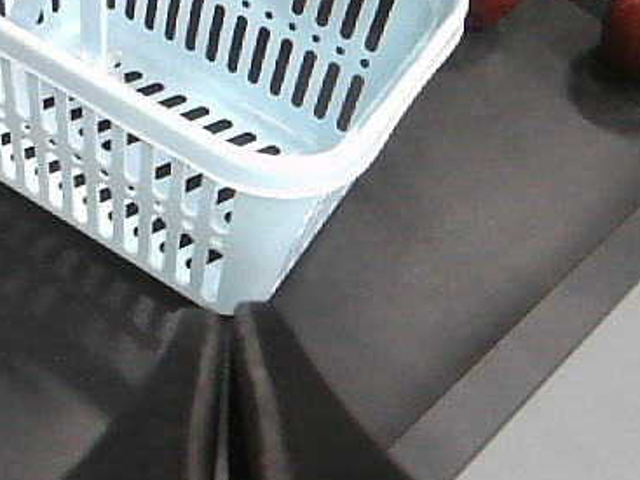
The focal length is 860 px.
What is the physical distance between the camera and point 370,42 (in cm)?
47.9

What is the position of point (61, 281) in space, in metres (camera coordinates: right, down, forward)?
(-0.133, 0.022, 0.437)

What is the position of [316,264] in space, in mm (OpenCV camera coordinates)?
(-2, 13, 481)

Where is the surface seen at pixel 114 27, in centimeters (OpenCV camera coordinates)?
(-13.5, -14.0, 54.6)

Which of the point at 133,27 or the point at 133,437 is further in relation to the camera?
the point at 133,27

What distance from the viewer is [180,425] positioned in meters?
0.085

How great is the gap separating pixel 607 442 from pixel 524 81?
0.925 feet

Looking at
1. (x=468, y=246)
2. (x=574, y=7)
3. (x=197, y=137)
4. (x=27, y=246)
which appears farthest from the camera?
(x=574, y=7)

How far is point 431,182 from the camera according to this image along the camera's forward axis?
540 millimetres

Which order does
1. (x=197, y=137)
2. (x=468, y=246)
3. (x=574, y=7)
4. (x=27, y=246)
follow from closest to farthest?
(x=197, y=137)
(x=27, y=246)
(x=468, y=246)
(x=574, y=7)

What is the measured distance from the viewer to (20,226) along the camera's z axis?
451 millimetres

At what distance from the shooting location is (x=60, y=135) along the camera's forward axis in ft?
1.273

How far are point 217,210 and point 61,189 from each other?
0.305 ft

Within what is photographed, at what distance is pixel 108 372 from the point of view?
415 millimetres

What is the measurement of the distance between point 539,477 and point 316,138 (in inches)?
8.88

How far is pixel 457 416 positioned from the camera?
36.6cm

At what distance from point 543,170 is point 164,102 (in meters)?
0.247

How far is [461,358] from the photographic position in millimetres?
467

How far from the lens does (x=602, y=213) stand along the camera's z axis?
1.829ft

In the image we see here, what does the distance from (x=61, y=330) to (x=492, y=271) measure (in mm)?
243

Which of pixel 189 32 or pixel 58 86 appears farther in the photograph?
pixel 189 32

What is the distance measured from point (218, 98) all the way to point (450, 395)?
0.838ft

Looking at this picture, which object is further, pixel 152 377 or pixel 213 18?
pixel 213 18
